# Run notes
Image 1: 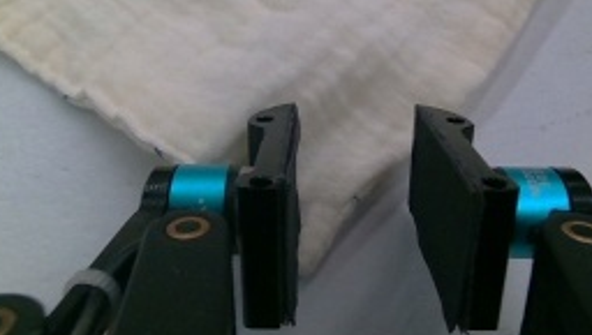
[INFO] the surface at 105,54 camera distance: 11.5 cm
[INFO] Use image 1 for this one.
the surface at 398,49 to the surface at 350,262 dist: 5.0 cm
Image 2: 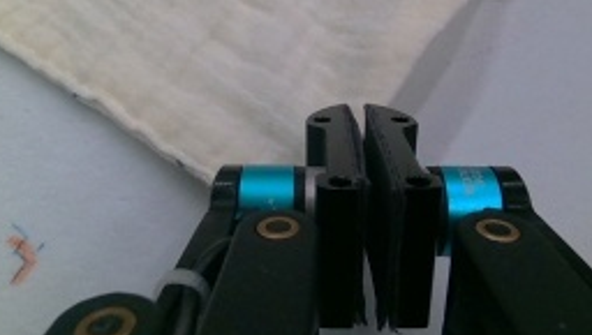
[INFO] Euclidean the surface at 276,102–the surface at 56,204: 6.0 cm
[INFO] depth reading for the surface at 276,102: 13.6 cm
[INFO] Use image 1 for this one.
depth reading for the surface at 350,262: 10.6 cm
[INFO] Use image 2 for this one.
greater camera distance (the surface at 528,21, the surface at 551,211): the surface at 528,21
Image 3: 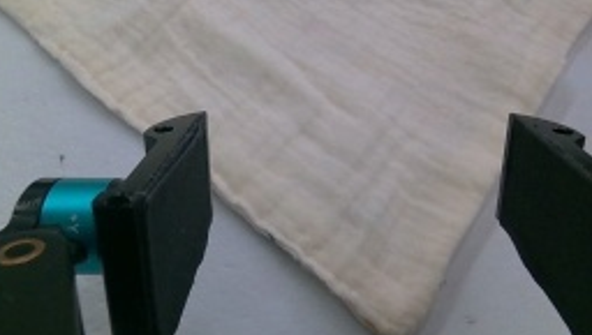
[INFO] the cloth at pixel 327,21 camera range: 19.8 cm
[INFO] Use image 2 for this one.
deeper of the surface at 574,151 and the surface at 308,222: the surface at 574,151
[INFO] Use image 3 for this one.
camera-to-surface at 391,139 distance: 17.0 cm
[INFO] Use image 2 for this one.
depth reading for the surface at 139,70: 13.9 cm
